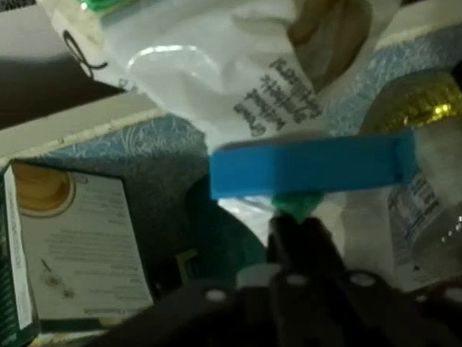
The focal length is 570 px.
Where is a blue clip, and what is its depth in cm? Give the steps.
Pixel: (310, 166)
Edges: (210, 177), (414, 156)
Size in pixels = √((414 − 210)² + (177 − 156)²) = 205 px
Real size ≈ 5.4 cm
Distance = focal length × real size / size in pixels = 570 × 5.4 / 205 = 15.0 cm
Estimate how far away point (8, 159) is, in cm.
34.5
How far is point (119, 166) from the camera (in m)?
0.379
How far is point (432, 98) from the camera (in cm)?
38.3
